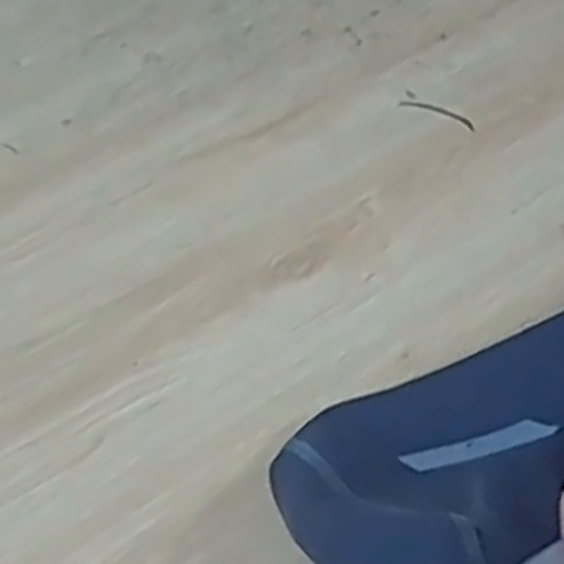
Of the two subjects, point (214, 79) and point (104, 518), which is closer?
point (104, 518)

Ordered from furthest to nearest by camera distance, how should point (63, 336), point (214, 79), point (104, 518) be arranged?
point (214, 79)
point (63, 336)
point (104, 518)

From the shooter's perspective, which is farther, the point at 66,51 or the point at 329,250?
the point at 66,51

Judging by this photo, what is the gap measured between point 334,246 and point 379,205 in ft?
0.102

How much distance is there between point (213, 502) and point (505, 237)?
17.4 cm

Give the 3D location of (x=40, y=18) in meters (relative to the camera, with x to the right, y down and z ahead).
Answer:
(-0.136, -0.150, 0.537)

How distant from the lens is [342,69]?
1.626ft

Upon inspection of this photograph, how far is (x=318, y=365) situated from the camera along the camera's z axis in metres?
0.412

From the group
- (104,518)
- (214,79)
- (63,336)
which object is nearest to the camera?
(104,518)

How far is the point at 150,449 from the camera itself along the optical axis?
0.400 metres

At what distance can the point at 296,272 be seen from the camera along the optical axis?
17.15 inches

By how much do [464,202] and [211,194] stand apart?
0.122m

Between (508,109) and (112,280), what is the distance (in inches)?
8.38

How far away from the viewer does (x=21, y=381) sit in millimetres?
424

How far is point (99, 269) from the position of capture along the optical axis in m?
0.448

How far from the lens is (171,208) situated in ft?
1.513

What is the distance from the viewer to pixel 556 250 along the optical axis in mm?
427

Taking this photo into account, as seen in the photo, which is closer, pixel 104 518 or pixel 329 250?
pixel 104 518

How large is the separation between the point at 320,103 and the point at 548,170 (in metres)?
0.123

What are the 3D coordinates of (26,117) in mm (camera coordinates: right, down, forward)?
(-133, -86, 501)

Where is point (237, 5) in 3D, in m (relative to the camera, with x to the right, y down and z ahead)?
(-0.026, -0.157, 0.528)

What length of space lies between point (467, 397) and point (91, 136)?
0.792ft

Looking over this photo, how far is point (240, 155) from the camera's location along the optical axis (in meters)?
0.472
